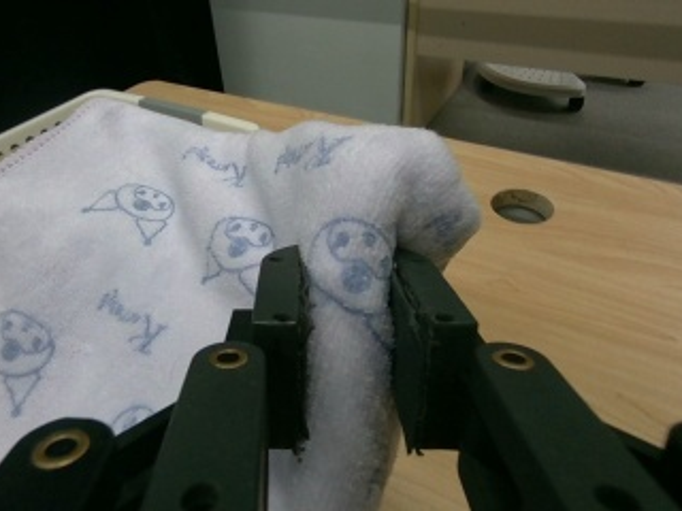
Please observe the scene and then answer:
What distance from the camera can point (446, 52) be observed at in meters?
1.36

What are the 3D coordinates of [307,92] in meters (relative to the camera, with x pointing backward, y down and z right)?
(-1.555, -0.550, -0.114)

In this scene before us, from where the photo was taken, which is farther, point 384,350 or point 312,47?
point 312,47

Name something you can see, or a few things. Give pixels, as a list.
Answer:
- folded towel (65,309)

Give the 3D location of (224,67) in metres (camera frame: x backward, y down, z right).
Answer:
(-1.575, -0.656, -0.405)

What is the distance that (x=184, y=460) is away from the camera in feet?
0.16

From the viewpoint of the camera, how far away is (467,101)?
5.976 ft

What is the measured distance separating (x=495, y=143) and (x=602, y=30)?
1.485ft

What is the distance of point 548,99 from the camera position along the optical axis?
1.79 m

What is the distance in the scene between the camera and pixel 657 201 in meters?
0.40

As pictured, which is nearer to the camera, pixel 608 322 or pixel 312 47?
pixel 608 322

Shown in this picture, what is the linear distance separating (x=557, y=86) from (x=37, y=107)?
1.64 meters

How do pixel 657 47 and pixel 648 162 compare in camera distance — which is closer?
pixel 657 47

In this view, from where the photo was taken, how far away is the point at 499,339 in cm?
30.4

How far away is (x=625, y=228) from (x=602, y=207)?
0.093 ft

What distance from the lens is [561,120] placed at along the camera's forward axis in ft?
5.49

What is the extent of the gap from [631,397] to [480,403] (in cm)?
25.2

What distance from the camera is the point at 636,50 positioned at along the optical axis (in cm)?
117.6
